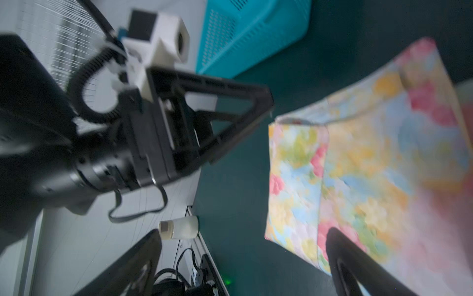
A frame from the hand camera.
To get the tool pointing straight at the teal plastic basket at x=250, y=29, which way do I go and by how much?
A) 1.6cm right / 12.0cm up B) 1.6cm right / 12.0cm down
A) 1.6cm right / 12.0cm up
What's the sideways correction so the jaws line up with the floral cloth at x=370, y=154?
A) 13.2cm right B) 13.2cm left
A) 13.2cm right
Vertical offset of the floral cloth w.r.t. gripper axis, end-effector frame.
0.2cm up
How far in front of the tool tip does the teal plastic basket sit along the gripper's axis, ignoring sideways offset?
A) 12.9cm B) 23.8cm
B) 23.8cm
